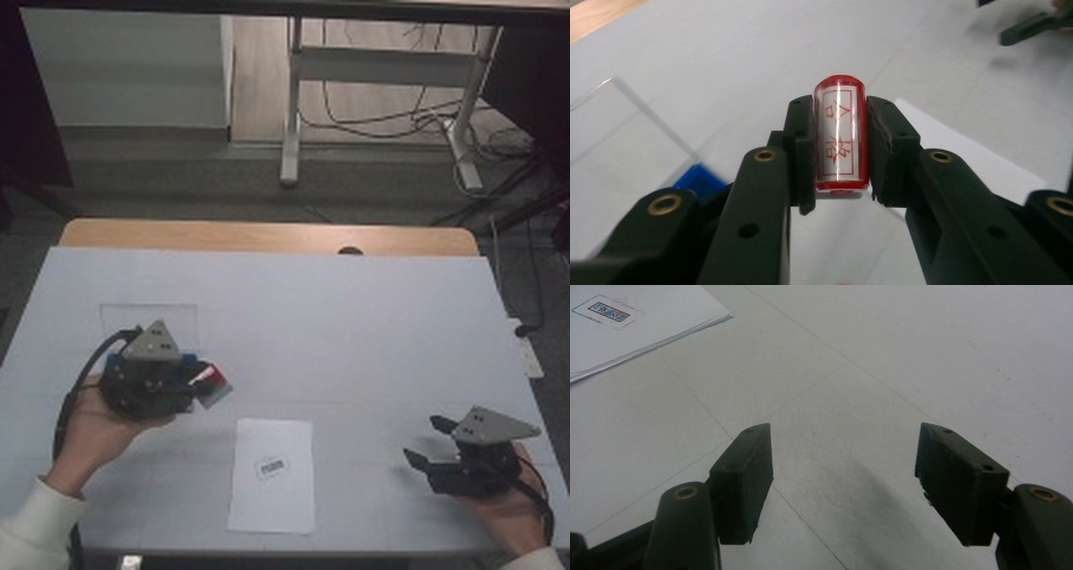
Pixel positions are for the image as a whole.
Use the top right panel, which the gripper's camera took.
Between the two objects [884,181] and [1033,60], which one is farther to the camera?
[1033,60]

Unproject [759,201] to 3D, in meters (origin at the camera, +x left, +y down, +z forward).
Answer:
(0.015, 0.014, 0.061)

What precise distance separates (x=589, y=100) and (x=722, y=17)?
0.169 metres

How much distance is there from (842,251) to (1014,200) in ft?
0.512

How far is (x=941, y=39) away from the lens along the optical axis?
316mm

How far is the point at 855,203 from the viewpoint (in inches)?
8.43

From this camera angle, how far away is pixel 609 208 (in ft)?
0.671

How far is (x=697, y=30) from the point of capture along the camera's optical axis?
0.306 m

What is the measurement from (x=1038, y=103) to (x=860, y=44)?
20.4cm

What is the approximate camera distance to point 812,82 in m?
0.274

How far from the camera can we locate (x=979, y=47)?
0.313 metres

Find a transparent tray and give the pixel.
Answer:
(623, 136)

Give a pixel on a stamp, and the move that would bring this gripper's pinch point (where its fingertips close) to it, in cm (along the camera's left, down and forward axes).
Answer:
[839, 133], offset (-0.2, 0.1, -0.6)

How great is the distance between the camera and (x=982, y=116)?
26.4cm

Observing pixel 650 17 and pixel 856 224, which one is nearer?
pixel 856 224

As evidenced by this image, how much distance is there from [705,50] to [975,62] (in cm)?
31.3

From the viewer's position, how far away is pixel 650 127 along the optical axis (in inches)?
9.48

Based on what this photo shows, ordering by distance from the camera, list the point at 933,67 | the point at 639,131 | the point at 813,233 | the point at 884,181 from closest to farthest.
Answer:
the point at 884,181, the point at 813,233, the point at 639,131, the point at 933,67

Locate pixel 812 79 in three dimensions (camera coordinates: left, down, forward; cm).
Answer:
(1.0, -6.8, 27.6)
